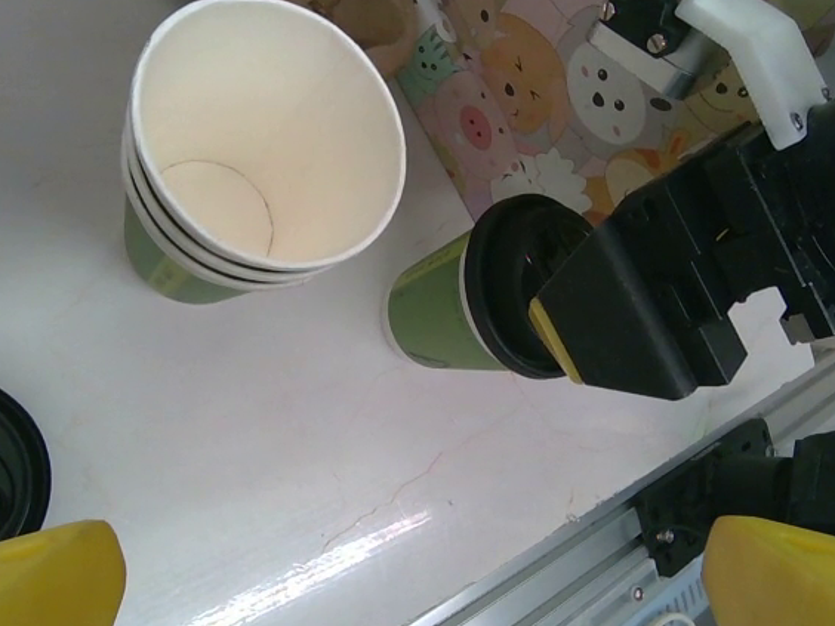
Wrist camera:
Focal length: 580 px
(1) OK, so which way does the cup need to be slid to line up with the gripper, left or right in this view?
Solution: right
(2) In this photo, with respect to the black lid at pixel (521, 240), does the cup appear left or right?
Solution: left
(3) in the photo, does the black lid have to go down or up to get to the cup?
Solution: up
